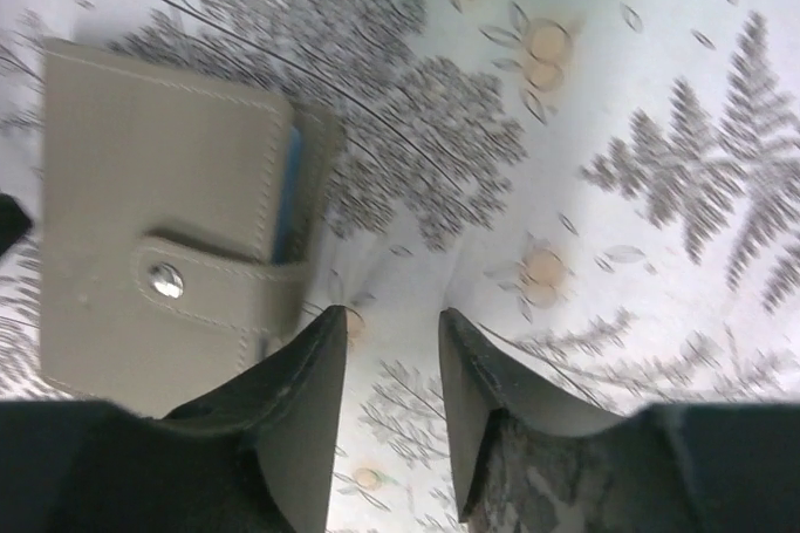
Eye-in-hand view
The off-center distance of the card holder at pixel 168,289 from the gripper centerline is 2.4 in left.
